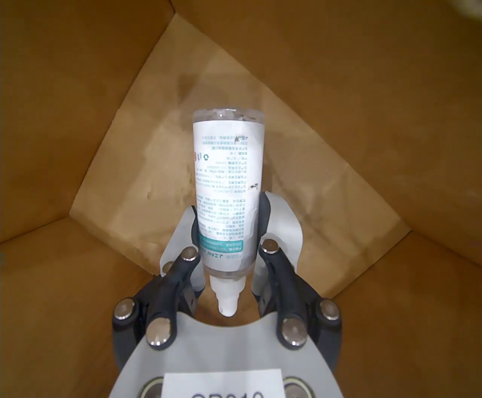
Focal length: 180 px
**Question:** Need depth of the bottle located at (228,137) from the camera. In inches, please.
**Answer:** 3.2in

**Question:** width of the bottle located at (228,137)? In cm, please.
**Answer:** 3.4cm

